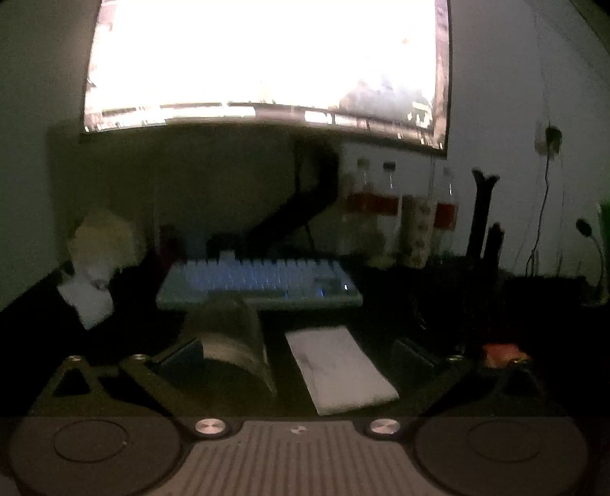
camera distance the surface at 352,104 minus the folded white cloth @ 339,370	11.2 cm
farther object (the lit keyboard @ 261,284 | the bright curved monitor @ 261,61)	the lit keyboard
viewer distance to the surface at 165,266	49.1 cm
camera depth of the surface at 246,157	62.6 cm
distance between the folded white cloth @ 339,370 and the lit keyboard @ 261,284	20.0 cm
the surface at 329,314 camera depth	41.4 cm
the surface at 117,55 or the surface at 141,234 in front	the surface at 117,55
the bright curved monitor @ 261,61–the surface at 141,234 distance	39.0 cm
